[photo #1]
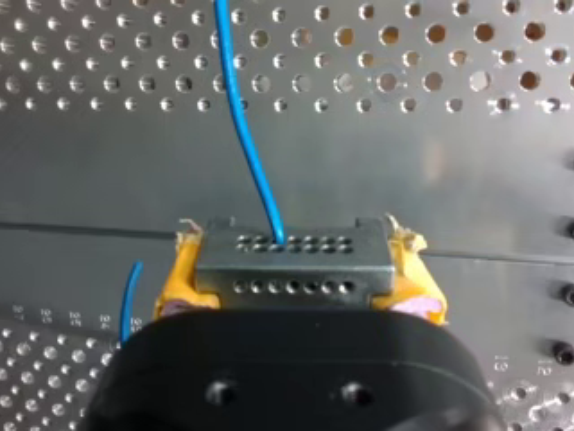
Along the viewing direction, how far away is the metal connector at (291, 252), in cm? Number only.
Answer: 12.0
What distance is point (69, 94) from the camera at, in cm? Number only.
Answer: 30.0
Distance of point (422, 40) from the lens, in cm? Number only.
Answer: 24.3
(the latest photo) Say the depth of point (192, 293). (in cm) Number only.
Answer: 11.7
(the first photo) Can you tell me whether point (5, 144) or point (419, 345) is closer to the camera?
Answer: point (419, 345)
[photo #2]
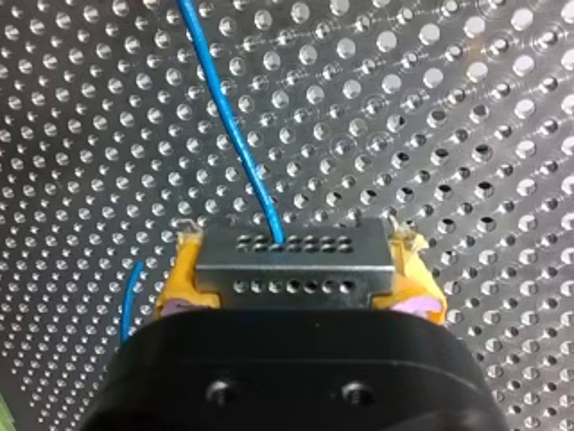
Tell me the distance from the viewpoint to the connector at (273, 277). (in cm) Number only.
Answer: 11.6
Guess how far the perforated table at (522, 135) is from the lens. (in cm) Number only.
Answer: 26.0
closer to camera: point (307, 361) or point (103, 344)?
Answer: point (307, 361)
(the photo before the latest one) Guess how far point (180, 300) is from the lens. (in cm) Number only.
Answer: 11.5
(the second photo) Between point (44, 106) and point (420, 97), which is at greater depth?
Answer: point (44, 106)
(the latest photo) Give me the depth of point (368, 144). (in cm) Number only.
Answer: 28.7
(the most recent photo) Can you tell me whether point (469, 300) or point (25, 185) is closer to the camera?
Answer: point (469, 300)
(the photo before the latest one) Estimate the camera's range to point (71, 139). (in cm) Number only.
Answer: 30.4
